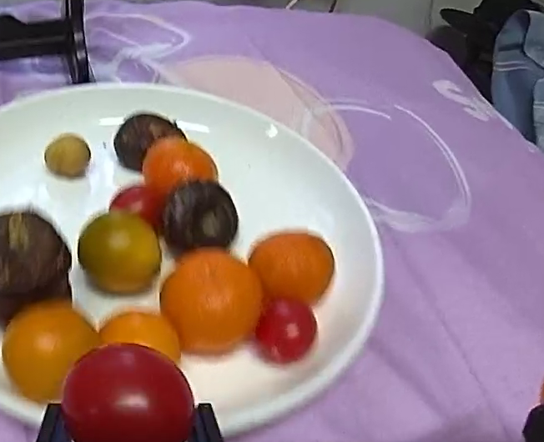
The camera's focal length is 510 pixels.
Next: the surface at x=306, y=168 or the surface at x=236, y=401, which is closer to the camera? Reply in plain English.
Answer:
The surface at x=236, y=401 is closer to the camera.
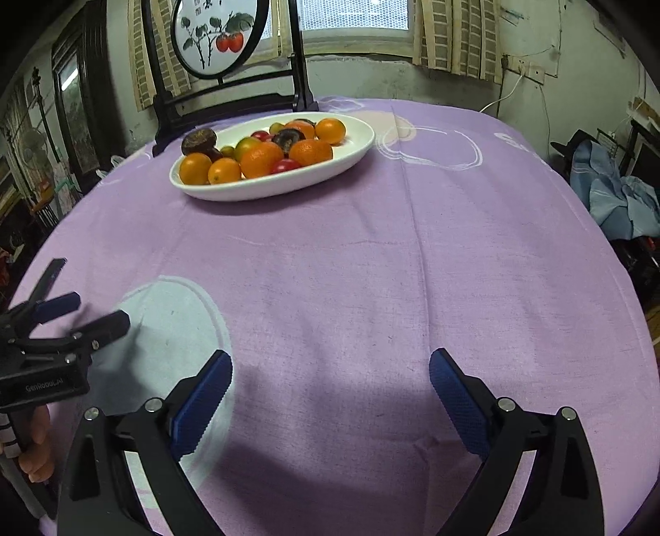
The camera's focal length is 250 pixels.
Next: the surface at x=449, y=144 or the surface at x=544, y=347, which is closer to the camera? Reply in plain English.
Answer:
The surface at x=544, y=347 is closer to the camera.
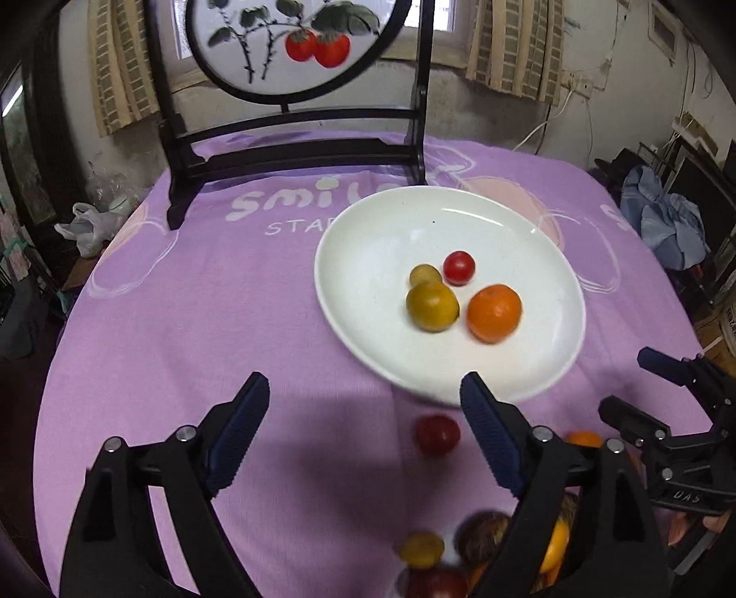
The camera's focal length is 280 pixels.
Next: the surface at x=247, y=151 or the surface at x=514, y=360, which is closer to the camera? Reply in plain English.
Answer:
The surface at x=514, y=360 is closer to the camera.
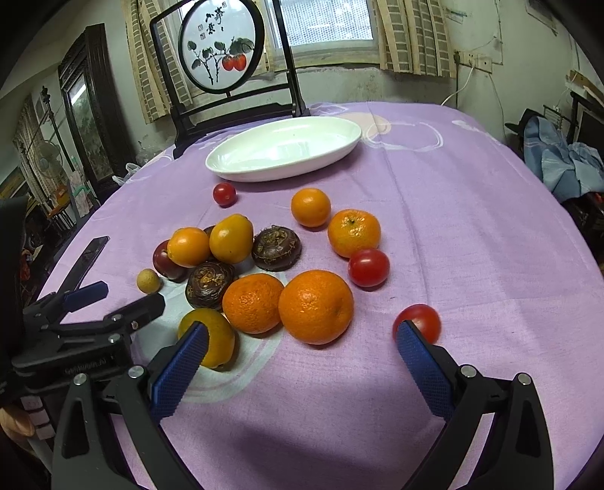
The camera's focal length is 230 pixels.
Next: the surface at x=113, y=184 or the surface at x=436, y=93, which is closer to the camera? Reply in plain English.
Answer:
The surface at x=436, y=93 is closer to the camera.
